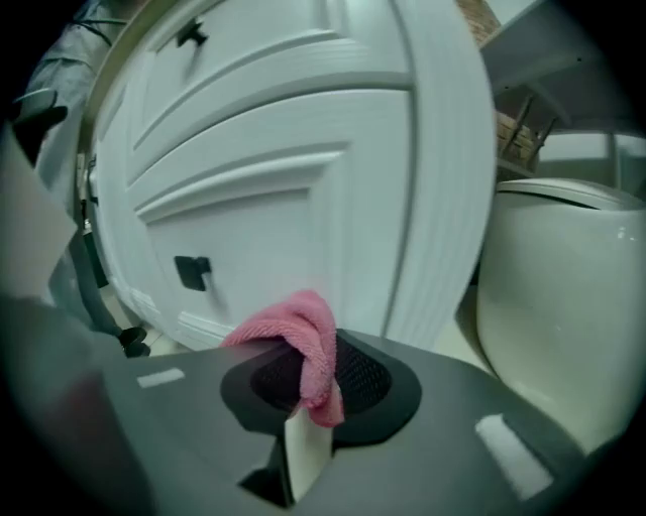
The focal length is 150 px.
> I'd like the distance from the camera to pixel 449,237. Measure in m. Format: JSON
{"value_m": 0.07}
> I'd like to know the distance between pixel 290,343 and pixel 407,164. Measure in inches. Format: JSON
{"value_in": 5}
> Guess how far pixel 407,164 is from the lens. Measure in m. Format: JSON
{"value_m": 0.06}
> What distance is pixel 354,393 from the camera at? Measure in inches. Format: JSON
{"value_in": 3}
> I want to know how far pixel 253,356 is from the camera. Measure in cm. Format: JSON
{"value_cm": 7}
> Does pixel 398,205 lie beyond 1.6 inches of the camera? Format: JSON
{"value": true}
